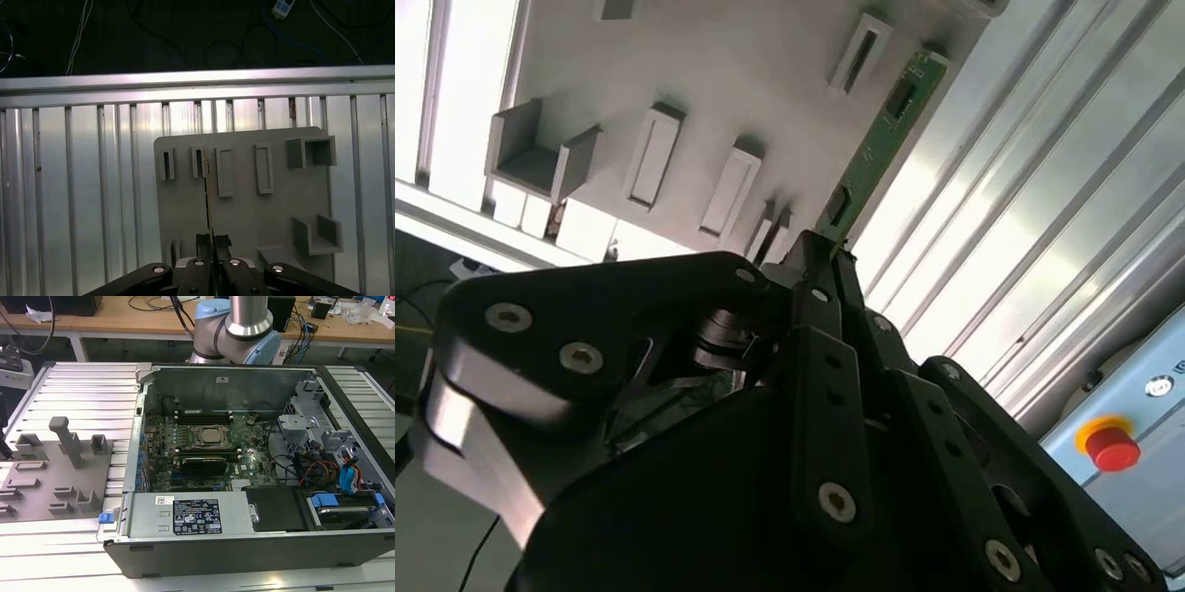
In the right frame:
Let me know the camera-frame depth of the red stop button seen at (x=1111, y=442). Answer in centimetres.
31.2
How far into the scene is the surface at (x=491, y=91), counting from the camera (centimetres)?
26.8
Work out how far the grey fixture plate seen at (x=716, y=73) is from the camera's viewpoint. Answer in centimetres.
25.2
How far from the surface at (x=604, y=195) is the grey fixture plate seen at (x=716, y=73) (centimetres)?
9.8
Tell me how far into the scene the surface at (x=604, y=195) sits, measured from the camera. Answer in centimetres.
28.9
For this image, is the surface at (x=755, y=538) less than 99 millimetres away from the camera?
yes
